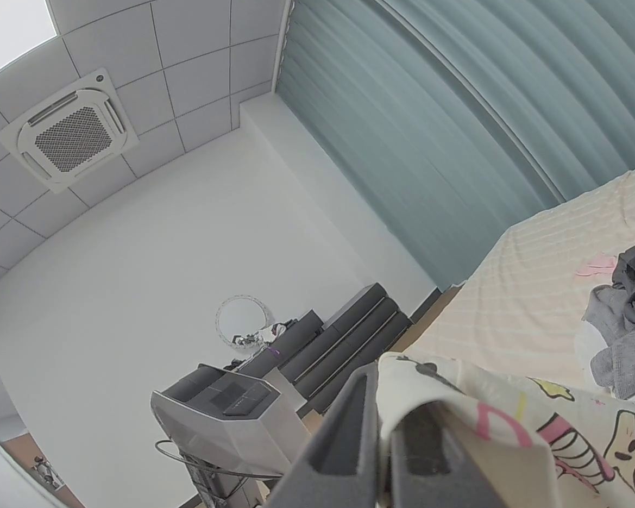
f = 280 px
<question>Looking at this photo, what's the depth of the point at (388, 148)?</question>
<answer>Roughly 2.10 m</answer>
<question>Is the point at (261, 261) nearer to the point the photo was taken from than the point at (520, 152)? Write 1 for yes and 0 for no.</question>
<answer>0</answer>
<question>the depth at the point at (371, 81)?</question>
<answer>Roughly 1.81 m</answer>
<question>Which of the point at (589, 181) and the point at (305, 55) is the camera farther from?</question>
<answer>The point at (305, 55)</answer>
